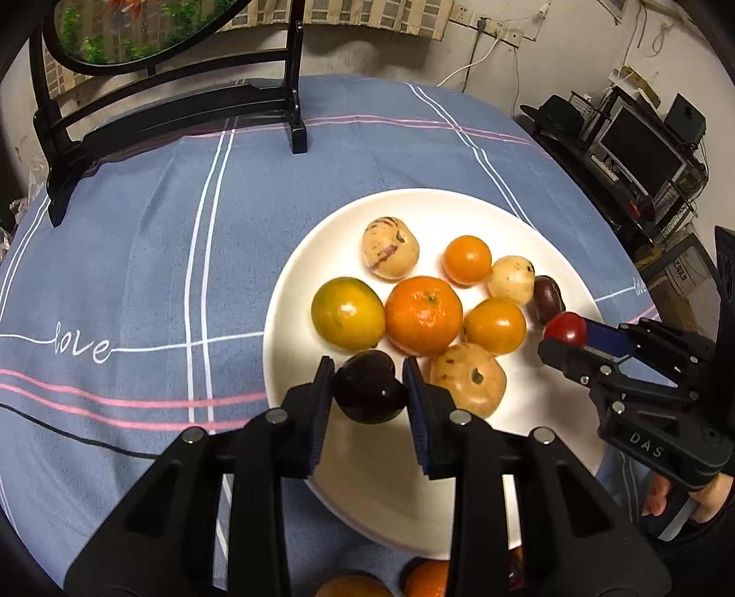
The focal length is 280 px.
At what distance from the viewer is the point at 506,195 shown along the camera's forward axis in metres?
0.278

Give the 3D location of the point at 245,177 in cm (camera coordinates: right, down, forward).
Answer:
(-11.8, -11.1, 24.2)

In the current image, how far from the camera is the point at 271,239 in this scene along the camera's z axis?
8.06 inches

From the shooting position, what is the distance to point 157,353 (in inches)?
5.64

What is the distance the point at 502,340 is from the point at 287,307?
0.414 ft

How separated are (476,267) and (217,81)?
1.002 m

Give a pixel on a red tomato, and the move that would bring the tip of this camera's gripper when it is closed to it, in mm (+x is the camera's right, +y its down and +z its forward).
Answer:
(565, 329), offset (123, -12, 11)

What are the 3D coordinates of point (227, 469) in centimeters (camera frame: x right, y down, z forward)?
(-4.0, 5.1, 6.1)

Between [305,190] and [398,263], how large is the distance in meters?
0.127

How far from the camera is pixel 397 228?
17.9cm

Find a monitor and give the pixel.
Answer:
(643, 151)

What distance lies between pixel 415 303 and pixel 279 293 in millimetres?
71

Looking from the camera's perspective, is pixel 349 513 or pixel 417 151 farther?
pixel 417 151

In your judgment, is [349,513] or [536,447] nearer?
[536,447]

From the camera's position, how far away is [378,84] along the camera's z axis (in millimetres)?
399

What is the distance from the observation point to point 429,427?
73 mm

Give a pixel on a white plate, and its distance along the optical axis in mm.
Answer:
(542, 413), 160 mm

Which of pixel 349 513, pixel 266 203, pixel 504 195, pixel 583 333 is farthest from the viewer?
pixel 504 195

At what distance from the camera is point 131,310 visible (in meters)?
0.151

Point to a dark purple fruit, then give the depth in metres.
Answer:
(367, 388), 0.103 metres

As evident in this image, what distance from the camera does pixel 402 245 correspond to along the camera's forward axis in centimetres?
17.5

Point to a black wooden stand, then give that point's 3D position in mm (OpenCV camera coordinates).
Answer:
(183, 105), at (-219, -222, 228)

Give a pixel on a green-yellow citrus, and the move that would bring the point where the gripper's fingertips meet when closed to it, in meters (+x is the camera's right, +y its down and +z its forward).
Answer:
(347, 313), offset (-0.009, -0.024, 0.008)
